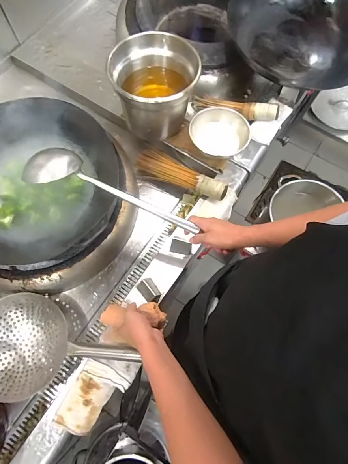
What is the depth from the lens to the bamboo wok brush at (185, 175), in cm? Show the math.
Edge pixels: (137, 157), (227, 192)
True size parallel to the image plane ≈ 27.7 cm
Size in pixels = √((227 - 137)² + (192 - 157)²) = 97 px
Focal length ≈ 290 px
Depth = focal length · true size / size in pixels = 290 · 27.7 / 97 = 82.8 cm
